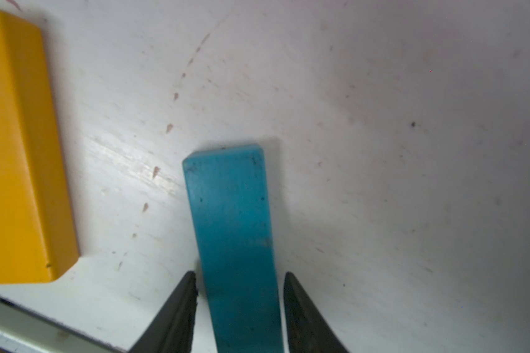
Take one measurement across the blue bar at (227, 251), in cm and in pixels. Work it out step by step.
Actual size ≈ 2.8 cm
Opposite edges: (199, 255), (273, 247)
Apparent size = √((273 - 199)² + (255 - 247)²) = 74 px
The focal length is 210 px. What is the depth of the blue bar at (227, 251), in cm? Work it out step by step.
Depth = focal length × actual size / apparent size = 210 × 2.8 / 74 = 7.9 cm
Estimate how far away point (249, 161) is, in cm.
7.4
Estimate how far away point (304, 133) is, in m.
0.086
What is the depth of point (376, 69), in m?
0.082
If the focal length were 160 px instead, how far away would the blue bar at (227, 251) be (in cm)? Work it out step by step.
Depth = focal length × actual size / apparent size = 160 × 2.8 / 74 = 6.1 cm
